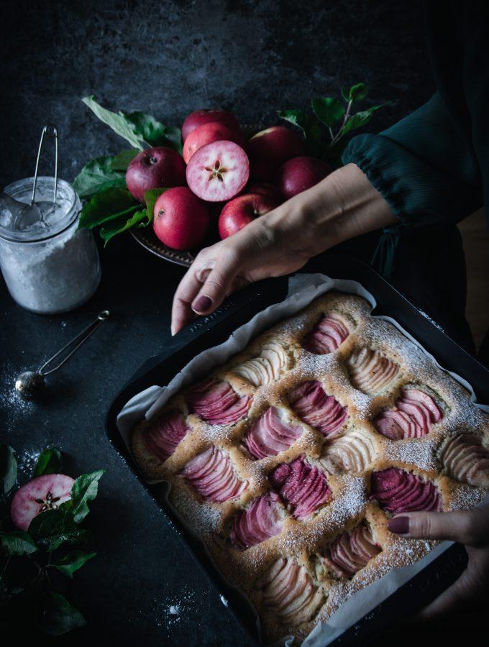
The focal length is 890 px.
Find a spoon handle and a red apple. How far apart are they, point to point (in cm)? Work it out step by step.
Spoon handle: pixel (75, 343), depth: about 94.1 cm
Red apple: pixel (218, 171), depth: about 92.6 cm
Offset in the image plane: about 23.3 cm
Depth offset = 94.1 - 92.6 = 1.5 cm
Straight-line distance = sqrt(offset in the image plane^2 + depth offset^2) = sqrt(23.3^2 + 1.5^2) = 23.3 cm
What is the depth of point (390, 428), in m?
0.825
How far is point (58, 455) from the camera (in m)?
0.857
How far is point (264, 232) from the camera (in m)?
0.871
